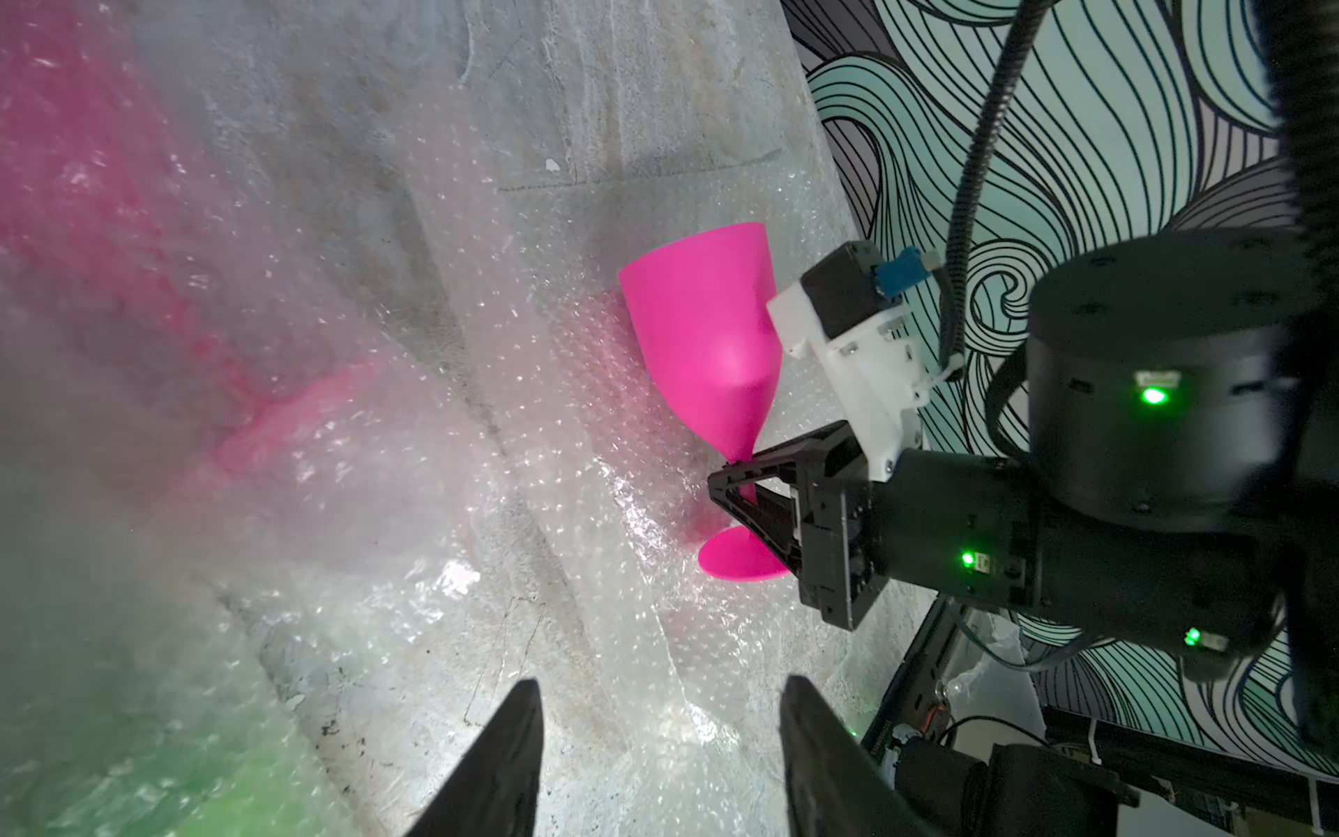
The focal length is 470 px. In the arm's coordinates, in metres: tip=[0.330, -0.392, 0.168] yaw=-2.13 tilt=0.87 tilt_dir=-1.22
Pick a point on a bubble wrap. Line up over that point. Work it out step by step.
Bubble wrap: pixel (429, 167)
Spot straight below the gripper: (466, 593)
Gap right in the picture: about -0.033 m
Gap up in the picture: about 0.190 m
Picture right, in the arm's axes = (cos(yaw), sin(yaw)) = (cos(-2.13), sin(-2.13)) = (-0.531, -0.848)
Picture up, in the arm's axes = (-sin(yaw), cos(yaw)) = (0.848, -0.531)
Move = gap right * picture right + gap up * picture up = -0.033 * (-0.531, -0.848) + 0.190 * (0.848, -0.531) = (0.179, -0.073) m
New position = tip + move = (0.330, -0.392) + (0.179, -0.073) = (0.509, -0.465) m
Distance to move = sqrt(0.179^2 + (-0.073)^2) = 0.193 m
Lined up to begin with (within 0.02 m)? 0.193 >= 0.02, so no
